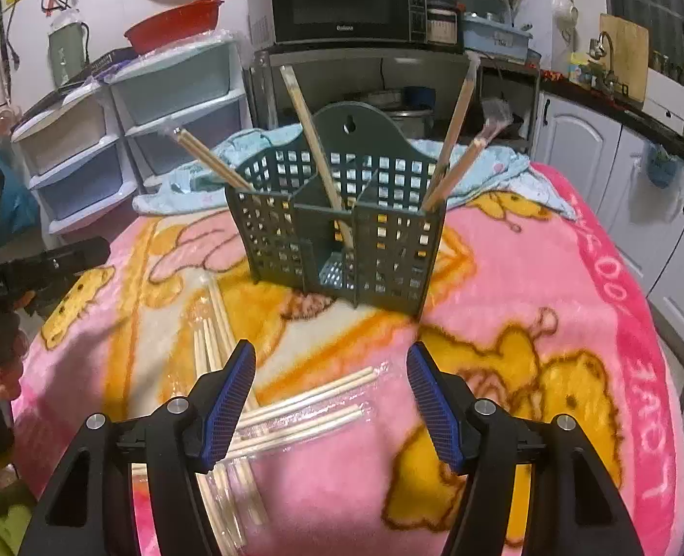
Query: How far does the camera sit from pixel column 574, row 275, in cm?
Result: That's 28.1 centimetres.
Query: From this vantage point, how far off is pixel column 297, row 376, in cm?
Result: Approximately 22.4 centimetres.
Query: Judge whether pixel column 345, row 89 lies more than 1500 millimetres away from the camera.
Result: Nope
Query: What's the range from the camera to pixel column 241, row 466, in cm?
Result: Close to 16.5 centimetres.
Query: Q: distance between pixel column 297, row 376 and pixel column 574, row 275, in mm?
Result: It's about 330 millimetres.
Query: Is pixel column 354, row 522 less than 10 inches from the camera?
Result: Yep
